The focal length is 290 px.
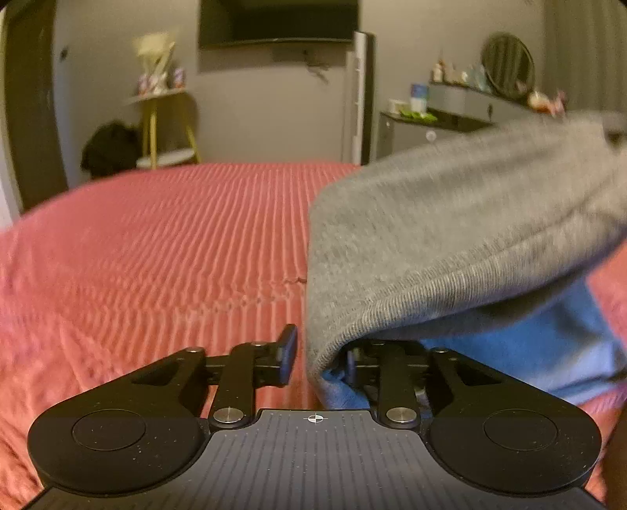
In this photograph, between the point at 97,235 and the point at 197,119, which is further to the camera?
the point at 197,119

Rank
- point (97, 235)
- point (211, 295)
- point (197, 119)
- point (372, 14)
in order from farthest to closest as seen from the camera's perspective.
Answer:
point (197, 119) > point (372, 14) > point (97, 235) > point (211, 295)

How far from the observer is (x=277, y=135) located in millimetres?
1930

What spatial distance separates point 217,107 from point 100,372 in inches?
80.55

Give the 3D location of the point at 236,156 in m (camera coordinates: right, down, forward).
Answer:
(-0.585, -0.773, 1.990)

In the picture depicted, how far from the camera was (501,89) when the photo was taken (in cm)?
153.1

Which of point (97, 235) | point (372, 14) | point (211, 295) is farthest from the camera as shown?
point (372, 14)

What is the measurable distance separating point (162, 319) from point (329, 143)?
1.963 m

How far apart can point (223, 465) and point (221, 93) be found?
7.133 feet

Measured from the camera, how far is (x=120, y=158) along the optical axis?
4.908 ft

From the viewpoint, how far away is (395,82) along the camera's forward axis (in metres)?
1.663

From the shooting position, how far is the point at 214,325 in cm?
25.5

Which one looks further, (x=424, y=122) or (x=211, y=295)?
(x=424, y=122)

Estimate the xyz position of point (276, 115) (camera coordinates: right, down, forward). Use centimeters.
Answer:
(-28.0, -102.8, 185.0)

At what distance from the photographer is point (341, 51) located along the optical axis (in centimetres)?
161.4

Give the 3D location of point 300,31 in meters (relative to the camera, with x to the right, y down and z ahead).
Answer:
(-0.099, -1.505, 1.466)

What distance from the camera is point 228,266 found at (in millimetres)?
327

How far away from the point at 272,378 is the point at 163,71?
6.405 feet

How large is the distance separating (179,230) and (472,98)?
5.739 ft

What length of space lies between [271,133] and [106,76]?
4.769 feet

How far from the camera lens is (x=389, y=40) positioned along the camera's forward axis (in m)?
1.495

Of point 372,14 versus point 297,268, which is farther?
point 372,14

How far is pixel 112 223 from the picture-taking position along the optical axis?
41.5 cm
